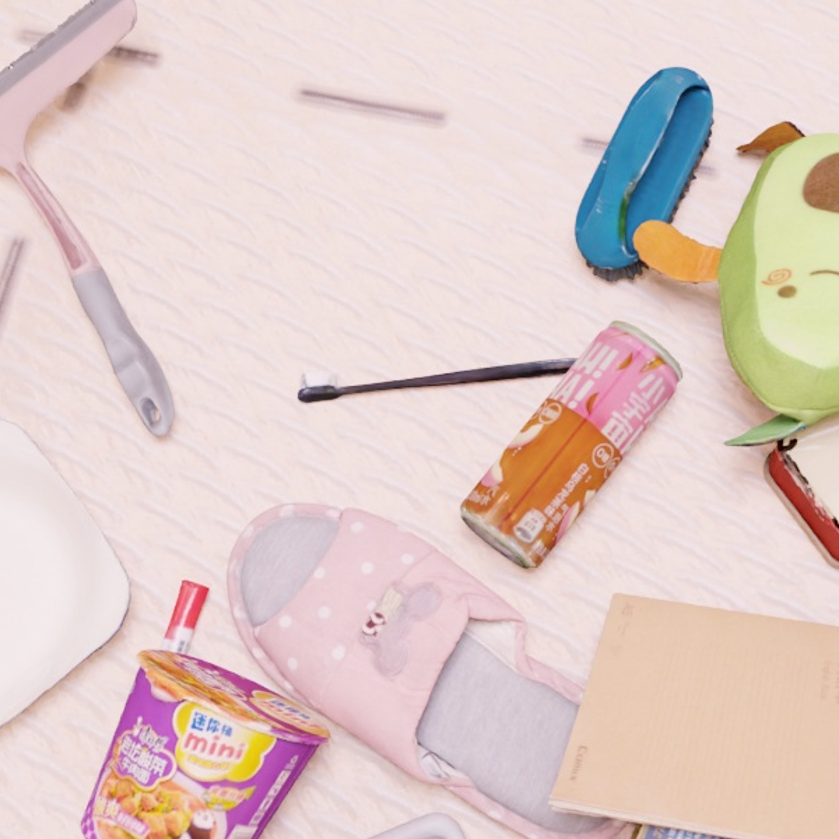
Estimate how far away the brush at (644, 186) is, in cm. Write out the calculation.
Opposite edges: (694, 70), (593, 272)
True size across the line of sight ~ 13.8 cm
Size in the image = sqrt((694 - 593)**2 + (272 - 70)**2) = 226 px
Focal length ~ 1280 px
Depth = focal length * true size / size in the image = 1280 * 13.8 / 226 = 78.2 cm
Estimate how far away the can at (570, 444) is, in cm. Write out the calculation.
Opposite edges: (654, 341), (491, 547)
True size across the line of sight ~ 15.2 cm
Size in the image = sqrt((654 - 491)**2 + (547 - 341)**2) = 263 px
Depth = focal length * true size / size in the image = 1280 * 15.2 / 263 = 74.0 cm
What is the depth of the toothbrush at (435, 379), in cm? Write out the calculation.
Opposite edges: (297, 395), (570, 367)
True size across the line of sight ~ 16.7 cm
Size in the image = sqrt((570 - 297)**2 + (395 - 367)**2) = 274 px
Depth = focal length * true size / size in the image = 1280 * 16.7 / 274 = 78.0 cm
